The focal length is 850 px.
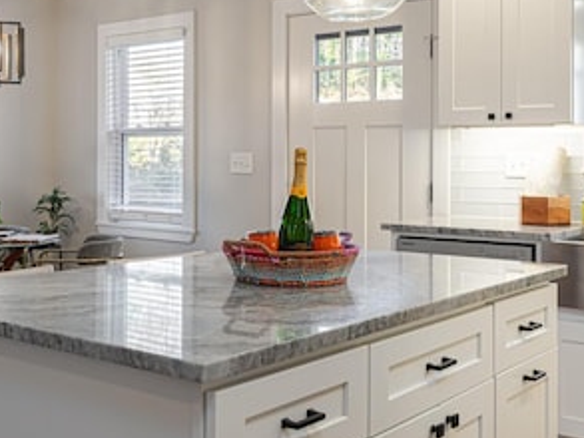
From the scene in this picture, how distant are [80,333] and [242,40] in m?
4.04

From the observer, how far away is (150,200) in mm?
5841

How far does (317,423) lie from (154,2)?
4.62 meters

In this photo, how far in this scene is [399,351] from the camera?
1817 mm

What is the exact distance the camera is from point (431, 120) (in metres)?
4.57

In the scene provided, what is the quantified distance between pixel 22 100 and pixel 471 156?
339 cm

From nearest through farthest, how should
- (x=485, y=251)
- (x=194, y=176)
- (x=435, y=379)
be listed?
(x=435, y=379) → (x=485, y=251) → (x=194, y=176)

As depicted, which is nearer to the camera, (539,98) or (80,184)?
(539,98)

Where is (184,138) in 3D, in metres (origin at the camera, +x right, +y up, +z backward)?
(-0.72, 0.54, -5.59)

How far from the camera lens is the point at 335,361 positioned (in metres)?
1.61

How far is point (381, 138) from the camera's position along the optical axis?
15.6 feet

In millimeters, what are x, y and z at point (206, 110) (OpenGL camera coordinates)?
(-559, 706, -5464)

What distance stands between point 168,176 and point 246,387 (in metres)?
4.45

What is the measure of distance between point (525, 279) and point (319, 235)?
0.56 meters

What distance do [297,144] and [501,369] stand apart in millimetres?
2980

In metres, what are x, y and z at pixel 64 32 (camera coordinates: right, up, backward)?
(-1.72, 1.41, -6.26)

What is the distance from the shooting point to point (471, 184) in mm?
4460

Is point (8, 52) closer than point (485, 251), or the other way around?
point (485, 251)

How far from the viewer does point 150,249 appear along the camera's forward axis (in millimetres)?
5790

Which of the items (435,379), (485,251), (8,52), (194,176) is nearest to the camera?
(435,379)

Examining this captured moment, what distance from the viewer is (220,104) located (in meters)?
5.39

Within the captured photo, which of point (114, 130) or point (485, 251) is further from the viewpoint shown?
point (114, 130)

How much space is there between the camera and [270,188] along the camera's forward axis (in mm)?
5187
